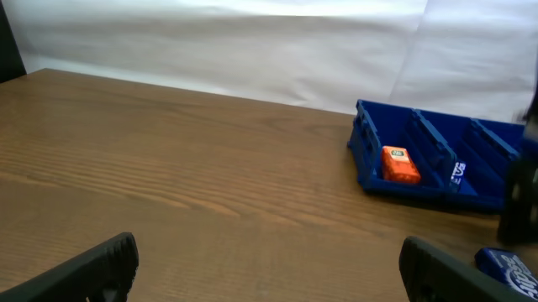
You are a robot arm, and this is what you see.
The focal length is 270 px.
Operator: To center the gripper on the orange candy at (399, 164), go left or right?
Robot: right
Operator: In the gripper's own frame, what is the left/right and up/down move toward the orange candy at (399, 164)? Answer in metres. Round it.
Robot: right: 0.17 / down: 0.11
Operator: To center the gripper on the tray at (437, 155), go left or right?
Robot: right
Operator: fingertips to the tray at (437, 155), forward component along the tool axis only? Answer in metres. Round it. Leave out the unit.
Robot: 0.27
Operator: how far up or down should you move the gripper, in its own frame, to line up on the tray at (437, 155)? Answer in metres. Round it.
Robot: down: 0.09
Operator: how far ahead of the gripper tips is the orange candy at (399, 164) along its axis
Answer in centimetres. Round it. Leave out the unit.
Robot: 27
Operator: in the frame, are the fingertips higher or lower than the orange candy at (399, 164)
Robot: lower
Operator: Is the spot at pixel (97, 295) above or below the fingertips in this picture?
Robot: below
